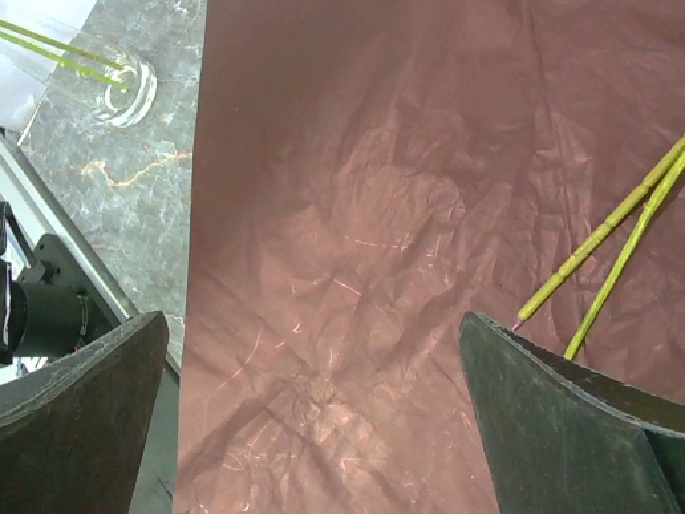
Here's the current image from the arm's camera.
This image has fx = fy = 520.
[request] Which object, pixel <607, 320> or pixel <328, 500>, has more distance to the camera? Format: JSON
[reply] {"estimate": "pixel <328, 500>"}
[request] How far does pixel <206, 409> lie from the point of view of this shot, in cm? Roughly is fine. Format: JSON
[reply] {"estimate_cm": 36}
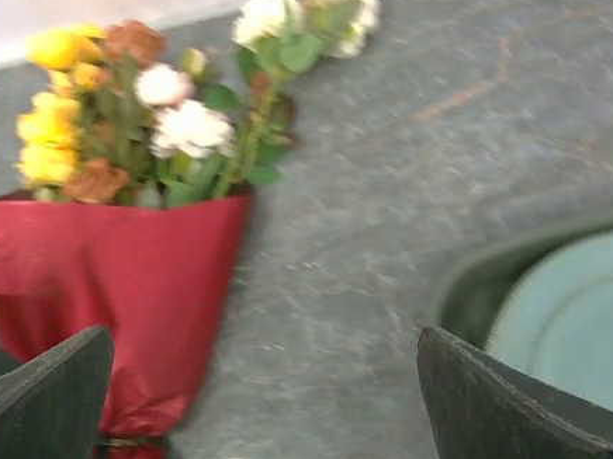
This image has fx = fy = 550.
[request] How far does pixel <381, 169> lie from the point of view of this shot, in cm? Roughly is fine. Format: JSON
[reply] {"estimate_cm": 49}
